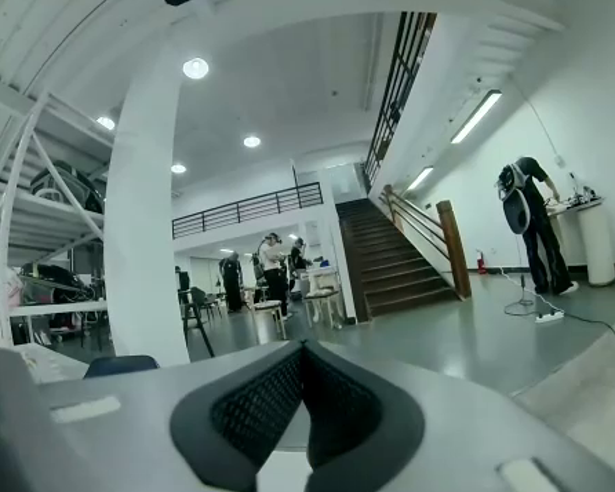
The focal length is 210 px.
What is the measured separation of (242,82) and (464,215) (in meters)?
5.897

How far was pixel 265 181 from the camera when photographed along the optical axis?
6.918 m

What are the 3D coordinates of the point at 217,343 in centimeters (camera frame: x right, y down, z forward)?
(-125.0, 136.6, 261.2)

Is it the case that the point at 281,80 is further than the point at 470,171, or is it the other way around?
the point at 281,80

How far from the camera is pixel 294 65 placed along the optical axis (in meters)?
4.023

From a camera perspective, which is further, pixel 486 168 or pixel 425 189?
pixel 425 189

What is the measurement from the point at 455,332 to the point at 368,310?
1.123 metres

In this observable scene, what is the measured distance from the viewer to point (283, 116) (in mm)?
5623

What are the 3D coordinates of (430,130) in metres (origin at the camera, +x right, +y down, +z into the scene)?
(1.931, -1.801, 2.707)

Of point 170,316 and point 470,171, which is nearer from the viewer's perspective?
point 170,316

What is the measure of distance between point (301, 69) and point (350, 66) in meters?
1.316

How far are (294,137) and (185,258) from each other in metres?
5.849

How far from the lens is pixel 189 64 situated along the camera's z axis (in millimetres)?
2856

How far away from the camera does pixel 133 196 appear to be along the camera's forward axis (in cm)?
75.2

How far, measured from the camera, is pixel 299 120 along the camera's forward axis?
5.903 metres

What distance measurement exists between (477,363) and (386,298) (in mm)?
1701

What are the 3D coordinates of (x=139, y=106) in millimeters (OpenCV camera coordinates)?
(-899, -740, 799)

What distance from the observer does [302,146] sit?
6902 mm

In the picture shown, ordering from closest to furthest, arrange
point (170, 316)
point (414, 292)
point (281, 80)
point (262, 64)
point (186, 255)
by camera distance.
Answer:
point (170, 316) → point (414, 292) → point (262, 64) → point (281, 80) → point (186, 255)

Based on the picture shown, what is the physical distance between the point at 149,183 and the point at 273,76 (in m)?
5.156

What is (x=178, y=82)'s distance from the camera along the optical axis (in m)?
1.040

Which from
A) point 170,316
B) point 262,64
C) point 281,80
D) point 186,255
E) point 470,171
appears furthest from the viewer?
point 186,255

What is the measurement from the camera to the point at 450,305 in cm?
211.5
